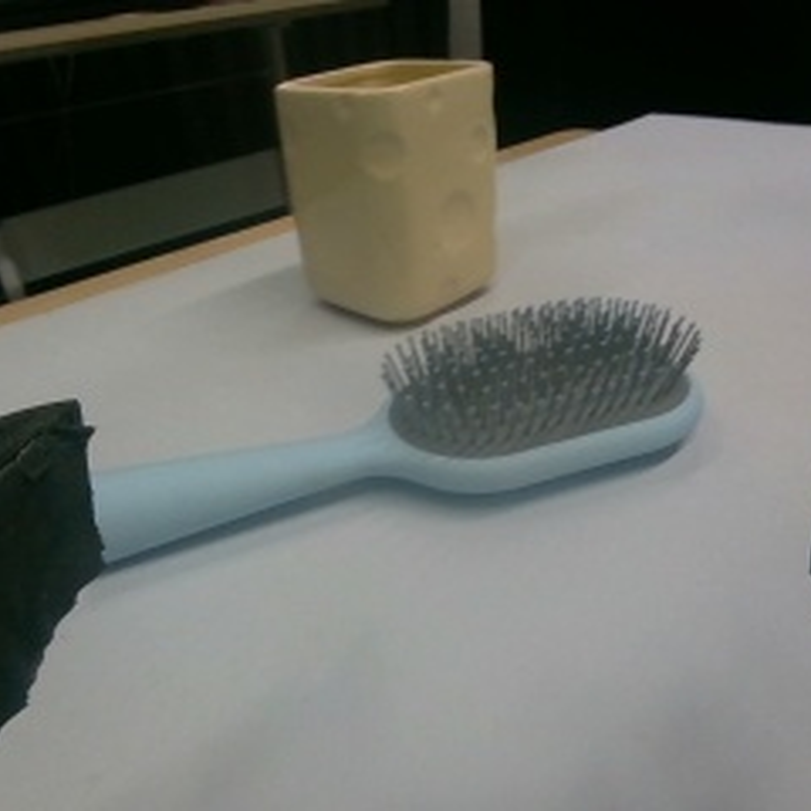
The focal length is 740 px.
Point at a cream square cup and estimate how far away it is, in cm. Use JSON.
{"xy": [390, 187], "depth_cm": 32.3}
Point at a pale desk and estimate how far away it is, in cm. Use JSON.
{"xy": [765, 221], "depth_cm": 44.4}
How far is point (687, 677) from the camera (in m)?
0.18
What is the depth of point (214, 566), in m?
0.23
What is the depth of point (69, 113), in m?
1.67
